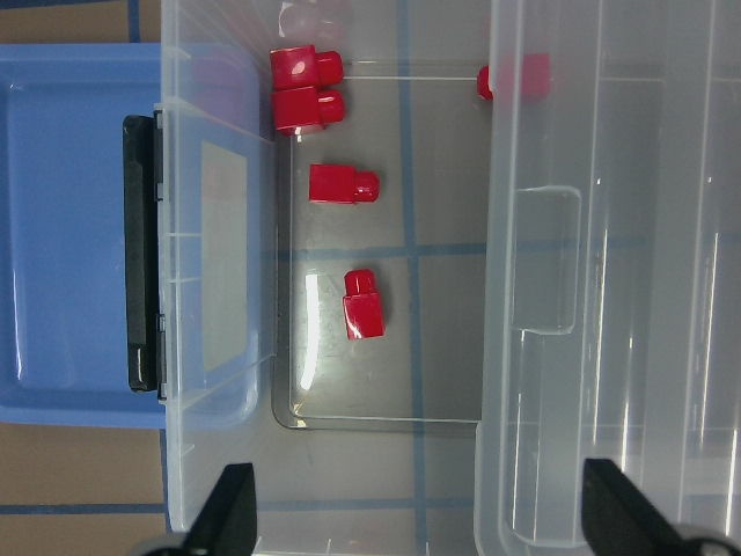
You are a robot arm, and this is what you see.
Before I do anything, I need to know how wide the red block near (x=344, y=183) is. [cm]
Best guess: 3.1cm.
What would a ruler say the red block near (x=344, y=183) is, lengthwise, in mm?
It's 58mm long.
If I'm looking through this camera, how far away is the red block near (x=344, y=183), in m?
It's 0.444m away.
